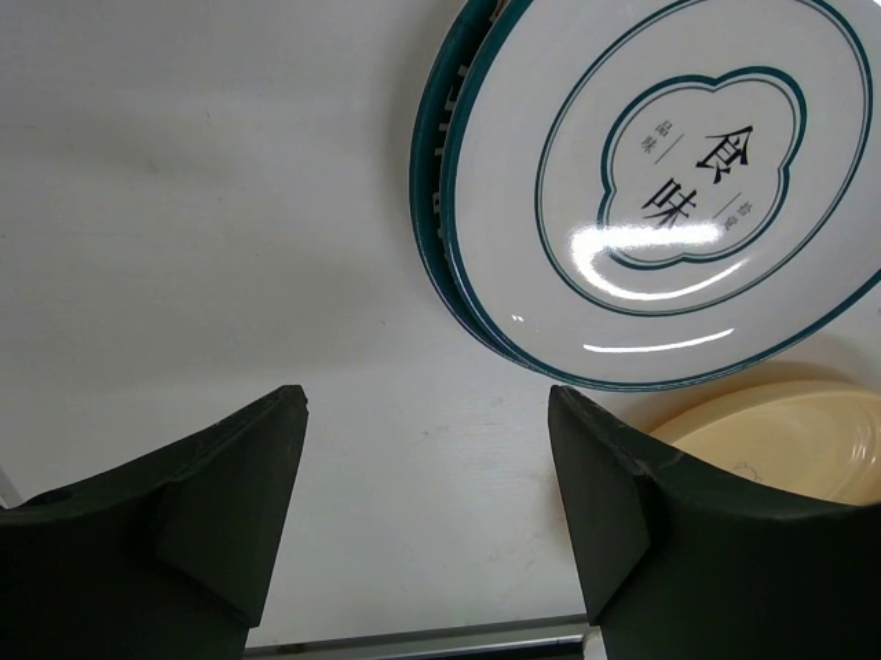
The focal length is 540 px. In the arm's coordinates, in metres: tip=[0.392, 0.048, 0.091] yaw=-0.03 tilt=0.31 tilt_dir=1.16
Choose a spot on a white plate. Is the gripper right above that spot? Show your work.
White plate: pixel (662, 195)
Where the gripper would land: (406, 273)
Offset right in the image ≈ 0.091 m
Offset up in the image ≈ 0.032 m
Image right, in the arm's axes = (cos(yaw), sin(yaw)) = (cos(-0.03), sin(-0.03)) = (1.000, -0.030)
Image up, in the arm's axes = (-sin(yaw), cos(yaw)) = (0.030, 1.000)
Move = offset right · image right + offset up · image up = 0.091 · (1.000, -0.030) + 0.032 · (0.030, 1.000) = (0.092, 0.029) m
Target = tip + move = (0.392, 0.048) + (0.092, 0.029) = (0.484, 0.077) m
Distance to move = √(0.092² + 0.029²) = 0.096 m
Lined up (within 0.02 m)? 0.096 ≥ 0.02, so no
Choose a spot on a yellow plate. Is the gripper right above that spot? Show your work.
Yellow plate: pixel (805, 439)
Where the gripper would land: (406, 273)
Offset right in the image ≈ 0.215 m
Offset up in the image ≈ -0.116 m
Image right, in the arm's axes = (cos(yaw), sin(yaw)) = (cos(-0.03), sin(-0.03)) = (1.000, -0.030)
Image up, in the arm's axes = (-sin(yaw), cos(yaw)) = (0.030, 1.000)
Move = offset right · image right + offset up · image up = 0.215 · (1.000, -0.030) + (-0.116) · (0.030, 1.000) = (0.212, -0.122) m
Target = tip + move = (0.392, 0.048) + (0.212, -0.122) = (0.604, -0.074) m
Distance to move = √(0.212² + (-0.122)²) = 0.245 m
Lined up (within 0.02 m)? 0.245 ≥ 0.02, so no
